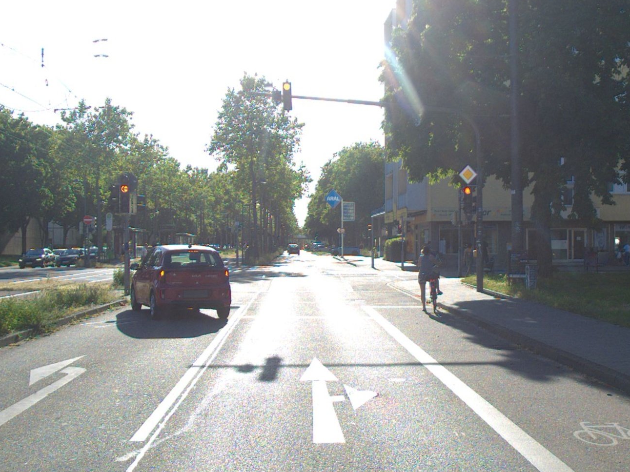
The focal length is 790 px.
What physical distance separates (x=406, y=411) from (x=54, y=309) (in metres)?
10.7

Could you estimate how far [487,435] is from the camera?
6426 mm

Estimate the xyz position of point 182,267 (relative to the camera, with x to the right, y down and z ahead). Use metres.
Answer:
(-2.68, 0.61, 16.20)

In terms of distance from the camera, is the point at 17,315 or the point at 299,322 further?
the point at 299,322

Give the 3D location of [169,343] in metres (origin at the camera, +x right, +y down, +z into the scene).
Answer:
(-2.29, 1.61, 12.57)

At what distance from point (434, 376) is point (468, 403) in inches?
64.3

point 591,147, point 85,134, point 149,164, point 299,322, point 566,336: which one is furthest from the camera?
point 149,164

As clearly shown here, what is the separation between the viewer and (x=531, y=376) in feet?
31.1

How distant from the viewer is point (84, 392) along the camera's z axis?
8304mm

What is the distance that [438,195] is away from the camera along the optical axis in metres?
54.6

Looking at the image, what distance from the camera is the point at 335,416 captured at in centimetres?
732

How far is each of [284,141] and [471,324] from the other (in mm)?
49560

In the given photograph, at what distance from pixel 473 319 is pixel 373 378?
25.2 ft

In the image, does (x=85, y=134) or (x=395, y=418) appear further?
(x=85, y=134)

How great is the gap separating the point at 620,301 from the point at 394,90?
40.3 ft

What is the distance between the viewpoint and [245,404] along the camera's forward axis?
784 cm

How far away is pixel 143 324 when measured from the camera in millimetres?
15224

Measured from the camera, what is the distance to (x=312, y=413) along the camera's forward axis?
739 cm

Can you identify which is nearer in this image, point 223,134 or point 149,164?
point 223,134

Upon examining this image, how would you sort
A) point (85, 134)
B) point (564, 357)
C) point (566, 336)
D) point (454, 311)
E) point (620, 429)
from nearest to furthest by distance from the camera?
1. point (620, 429)
2. point (564, 357)
3. point (566, 336)
4. point (454, 311)
5. point (85, 134)

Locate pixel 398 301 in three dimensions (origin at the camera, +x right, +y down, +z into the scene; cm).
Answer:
(230, 172, 2147)

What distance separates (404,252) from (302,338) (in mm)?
40530

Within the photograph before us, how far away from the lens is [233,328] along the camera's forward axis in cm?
1476
